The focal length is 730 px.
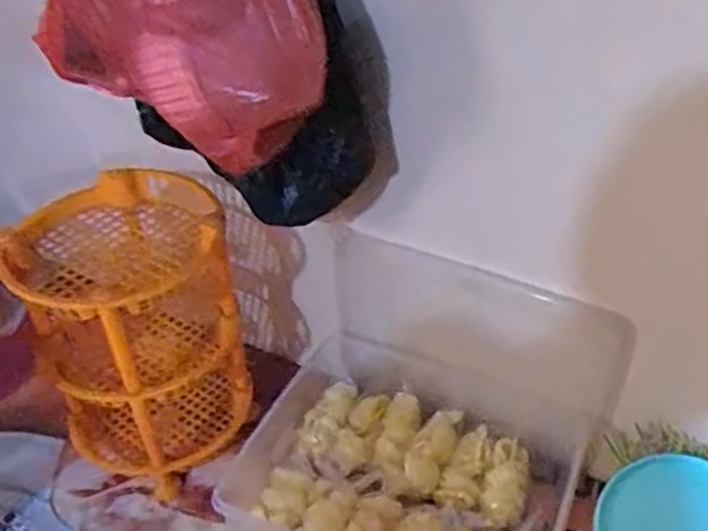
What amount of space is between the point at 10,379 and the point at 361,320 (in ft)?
1.612

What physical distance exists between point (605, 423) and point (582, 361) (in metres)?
0.082

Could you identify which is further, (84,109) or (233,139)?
(84,109)

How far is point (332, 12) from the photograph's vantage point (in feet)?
2.409

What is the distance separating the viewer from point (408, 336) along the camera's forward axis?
0.969m

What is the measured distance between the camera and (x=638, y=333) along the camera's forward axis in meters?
0.783

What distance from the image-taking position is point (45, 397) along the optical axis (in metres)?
1.045

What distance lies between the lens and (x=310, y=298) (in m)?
1.000

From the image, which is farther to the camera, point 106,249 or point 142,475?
point 142,475

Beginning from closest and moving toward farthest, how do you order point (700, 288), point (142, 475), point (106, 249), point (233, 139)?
point (233, 139)
point (700, 288)
point (106, 249)
point (142, 475)

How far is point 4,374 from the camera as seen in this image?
1.048 metres

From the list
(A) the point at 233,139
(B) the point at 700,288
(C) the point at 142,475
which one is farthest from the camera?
(C) the point at 142,475

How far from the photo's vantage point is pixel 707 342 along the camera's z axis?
2.469 feet

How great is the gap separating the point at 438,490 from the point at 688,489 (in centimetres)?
28.5

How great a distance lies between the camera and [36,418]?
1042 millimetres

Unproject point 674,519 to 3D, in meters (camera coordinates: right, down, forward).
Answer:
(0.342, 0.271, 0.746)

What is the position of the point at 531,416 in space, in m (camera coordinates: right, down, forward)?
(0.228, 0.193, 0.914)

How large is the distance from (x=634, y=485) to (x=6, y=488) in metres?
0.759

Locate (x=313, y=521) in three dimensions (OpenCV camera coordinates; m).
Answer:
(-0.047, 0.301, 0.858)

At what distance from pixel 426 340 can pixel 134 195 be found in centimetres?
40.2

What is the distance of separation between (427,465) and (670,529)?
0.937 feet

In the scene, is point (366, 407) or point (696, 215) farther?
point (366, 407)

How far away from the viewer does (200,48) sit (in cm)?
60.6
